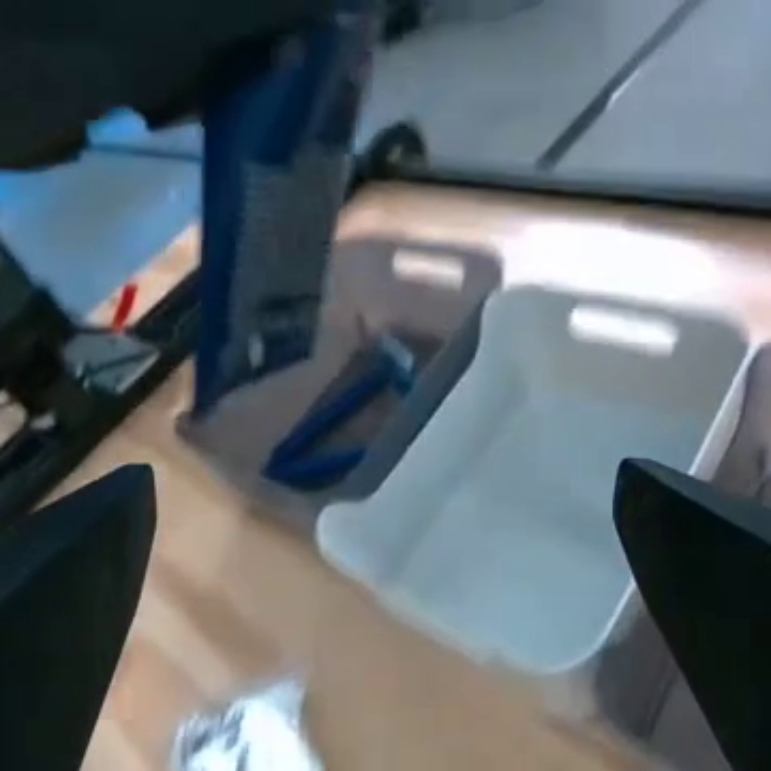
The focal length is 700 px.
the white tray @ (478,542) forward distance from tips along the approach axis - 0.232 metres
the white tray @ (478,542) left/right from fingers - 0.067 metres right
